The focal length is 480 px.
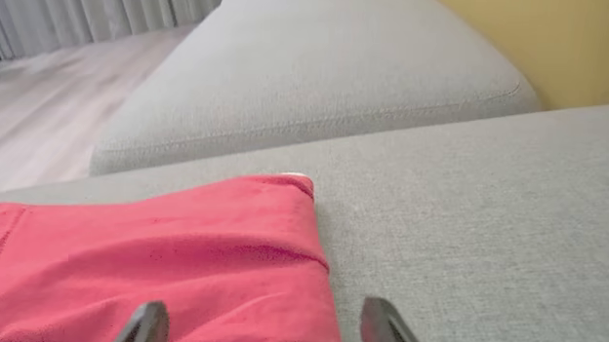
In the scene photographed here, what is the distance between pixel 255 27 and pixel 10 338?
2.704 ft

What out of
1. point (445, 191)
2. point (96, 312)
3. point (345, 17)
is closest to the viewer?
point (96, 312)

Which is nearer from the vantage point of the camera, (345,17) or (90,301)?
(90,301)

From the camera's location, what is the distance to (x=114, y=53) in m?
3.158

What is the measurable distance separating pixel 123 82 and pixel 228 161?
2213 mm

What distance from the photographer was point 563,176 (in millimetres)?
293

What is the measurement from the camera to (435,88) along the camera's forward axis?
1.892 feet

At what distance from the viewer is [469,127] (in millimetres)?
393

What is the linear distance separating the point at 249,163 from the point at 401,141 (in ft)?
0.380

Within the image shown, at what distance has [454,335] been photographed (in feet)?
0.615

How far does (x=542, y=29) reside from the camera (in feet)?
2.209

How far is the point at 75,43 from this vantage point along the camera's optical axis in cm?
370.9

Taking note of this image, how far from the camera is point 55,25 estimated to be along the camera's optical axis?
3.652 meters

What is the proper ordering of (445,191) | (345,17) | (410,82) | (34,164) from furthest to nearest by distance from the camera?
(34,164) → (345,17) → (410,82) → (445,191)

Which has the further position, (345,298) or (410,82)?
(410,82)

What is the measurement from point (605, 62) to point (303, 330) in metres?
0.533

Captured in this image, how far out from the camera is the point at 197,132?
1.903 ft

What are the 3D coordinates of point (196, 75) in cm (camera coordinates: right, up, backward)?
(-15.2, 13.2, -70.6)

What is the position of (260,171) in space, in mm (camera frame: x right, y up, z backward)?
(-33, -1, -357)

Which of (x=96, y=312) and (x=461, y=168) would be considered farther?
(x=461, y=168)

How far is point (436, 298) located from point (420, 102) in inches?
15.15

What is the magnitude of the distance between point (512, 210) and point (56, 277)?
0.732 feet

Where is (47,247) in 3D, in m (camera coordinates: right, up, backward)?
(-0.108, -0.031, -0.191)
